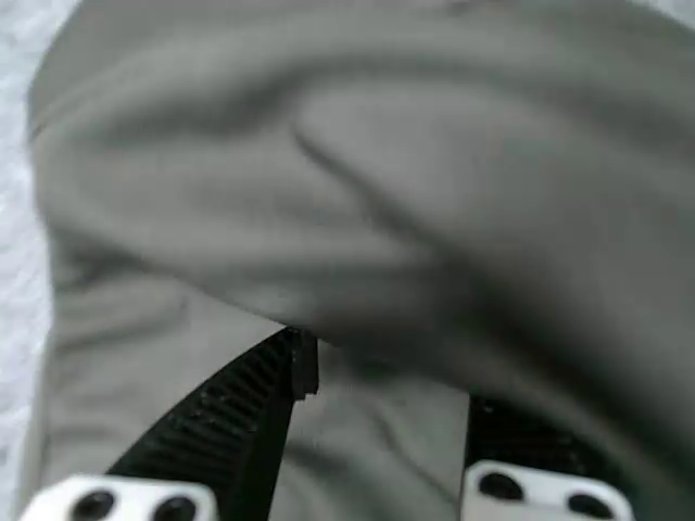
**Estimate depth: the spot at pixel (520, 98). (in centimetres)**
10.9

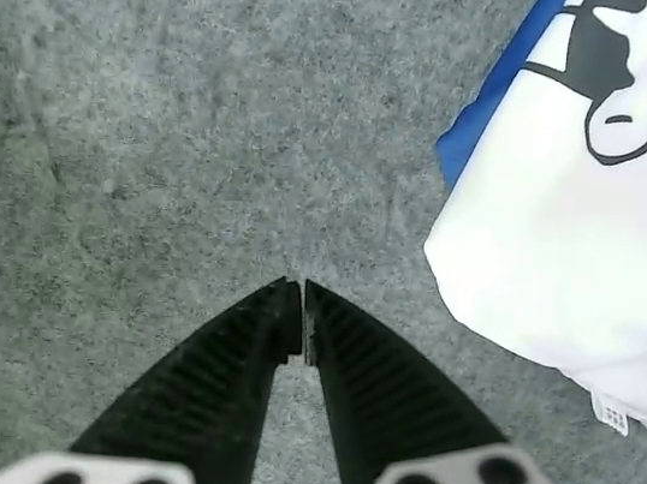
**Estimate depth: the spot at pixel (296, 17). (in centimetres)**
20.5

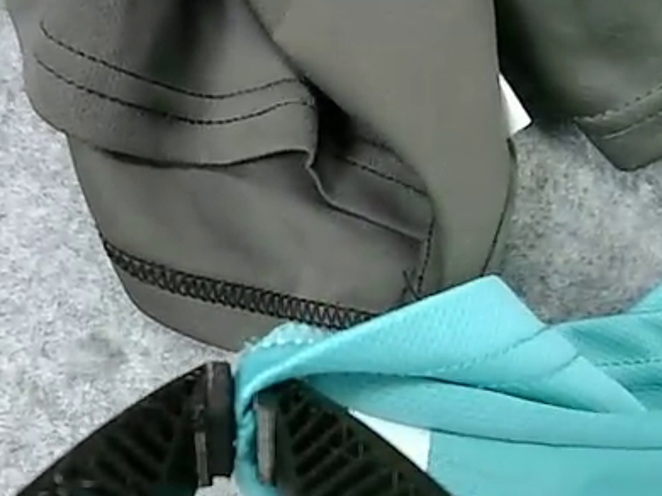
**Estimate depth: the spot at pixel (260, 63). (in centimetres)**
18.0

